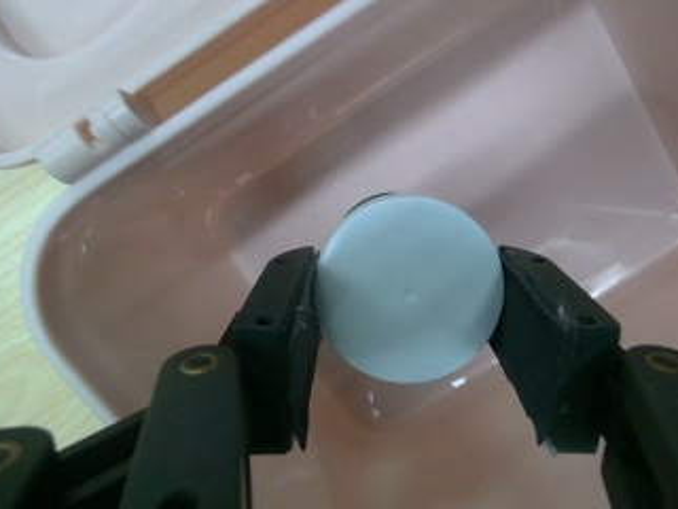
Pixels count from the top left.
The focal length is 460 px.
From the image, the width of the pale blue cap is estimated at 0.04m.
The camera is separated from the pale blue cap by 0.10m.
